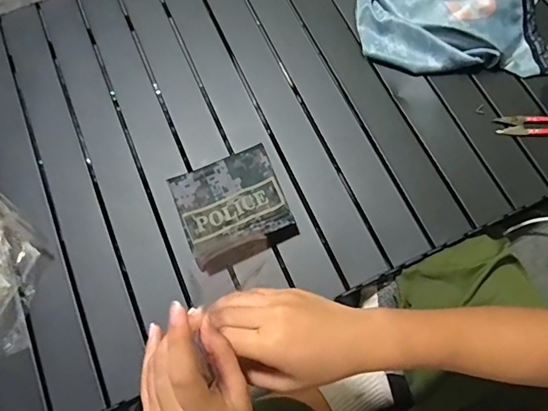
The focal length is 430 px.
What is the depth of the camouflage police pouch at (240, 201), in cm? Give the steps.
Endpoints: (183, 229), (282, 190)
True size ≈ 13.2 cm
Apparent size = √((282 - 183)² + (229 - 190)²) = 106 px
Distance = focal length × true size / apparent size = 430 × 13.2 / 106 = 53.5 cm
